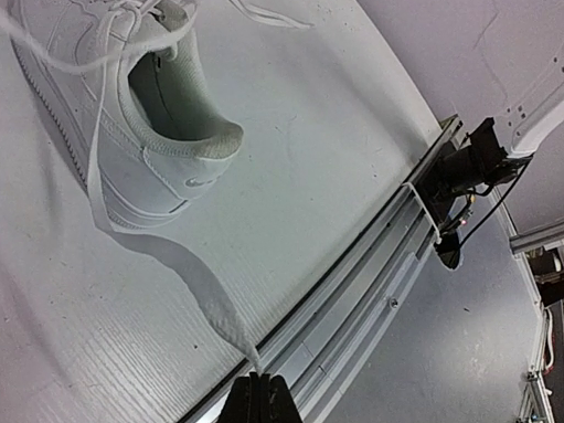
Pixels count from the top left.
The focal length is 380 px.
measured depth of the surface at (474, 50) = 597 millimeters
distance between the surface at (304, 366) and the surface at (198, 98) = 230 millimeters
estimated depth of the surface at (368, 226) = 432 millimeters
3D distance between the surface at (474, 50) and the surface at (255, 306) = 611 millimeters
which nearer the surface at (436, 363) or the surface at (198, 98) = the surface at (198, 98)
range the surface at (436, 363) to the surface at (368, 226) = 199 millimeters
